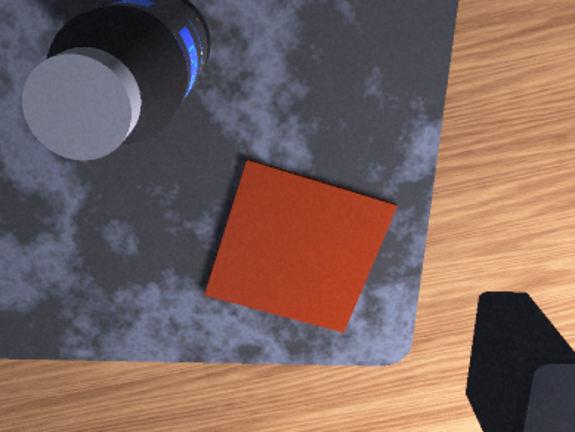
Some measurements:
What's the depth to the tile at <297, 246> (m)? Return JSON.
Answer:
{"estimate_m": 0.344}
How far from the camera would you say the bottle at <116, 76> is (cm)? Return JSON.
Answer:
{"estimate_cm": 17.0}
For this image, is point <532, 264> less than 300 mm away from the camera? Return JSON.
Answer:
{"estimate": false}
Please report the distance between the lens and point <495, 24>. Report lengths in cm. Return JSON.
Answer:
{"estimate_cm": 30.4}
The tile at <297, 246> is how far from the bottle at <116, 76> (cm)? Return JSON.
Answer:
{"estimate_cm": 19.0}
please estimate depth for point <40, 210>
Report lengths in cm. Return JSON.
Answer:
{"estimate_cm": 33.8}
